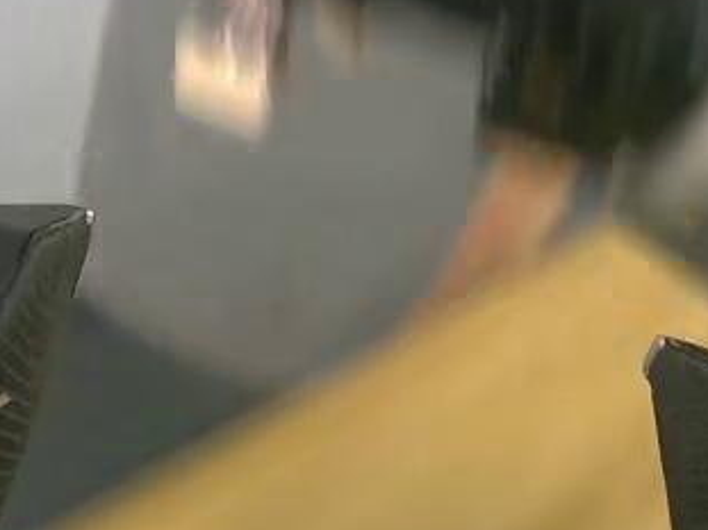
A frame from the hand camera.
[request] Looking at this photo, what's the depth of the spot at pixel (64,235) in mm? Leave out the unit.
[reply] 90
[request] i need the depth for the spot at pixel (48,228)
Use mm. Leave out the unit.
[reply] 86
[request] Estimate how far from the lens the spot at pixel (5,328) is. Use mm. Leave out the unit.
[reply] 71
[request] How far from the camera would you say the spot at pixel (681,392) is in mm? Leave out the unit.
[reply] 105
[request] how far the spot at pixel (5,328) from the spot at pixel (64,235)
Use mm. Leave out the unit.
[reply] 20
